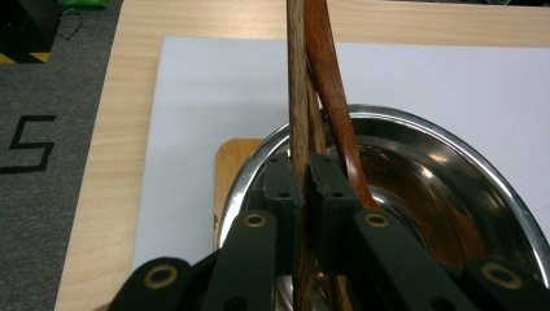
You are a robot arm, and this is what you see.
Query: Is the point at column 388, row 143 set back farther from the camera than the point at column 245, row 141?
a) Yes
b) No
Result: b
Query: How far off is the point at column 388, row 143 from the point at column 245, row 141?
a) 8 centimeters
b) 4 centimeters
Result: a
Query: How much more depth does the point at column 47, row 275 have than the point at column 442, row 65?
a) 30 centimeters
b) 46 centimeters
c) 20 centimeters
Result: b
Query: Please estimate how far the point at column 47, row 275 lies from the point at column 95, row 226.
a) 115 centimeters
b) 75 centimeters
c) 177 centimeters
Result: b
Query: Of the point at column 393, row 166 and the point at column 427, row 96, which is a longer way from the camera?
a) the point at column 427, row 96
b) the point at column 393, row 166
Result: a
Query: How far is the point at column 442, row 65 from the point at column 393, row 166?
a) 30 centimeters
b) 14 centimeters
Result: b
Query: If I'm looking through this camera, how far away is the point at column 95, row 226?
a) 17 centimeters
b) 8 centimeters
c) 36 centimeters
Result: a
